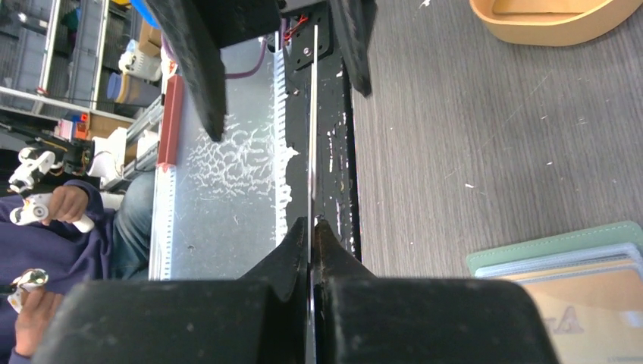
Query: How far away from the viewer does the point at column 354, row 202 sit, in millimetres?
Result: 354 millimetres.
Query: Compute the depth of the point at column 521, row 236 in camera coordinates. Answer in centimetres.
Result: 23.9 centimetres.
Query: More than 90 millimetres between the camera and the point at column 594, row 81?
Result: Yes.
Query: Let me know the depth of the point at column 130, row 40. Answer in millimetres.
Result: 3567 millimetres.
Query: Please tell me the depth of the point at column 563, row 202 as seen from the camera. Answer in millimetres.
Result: 224 millimetres.
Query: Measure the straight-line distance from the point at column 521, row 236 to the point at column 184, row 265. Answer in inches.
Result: 21.7 inches.
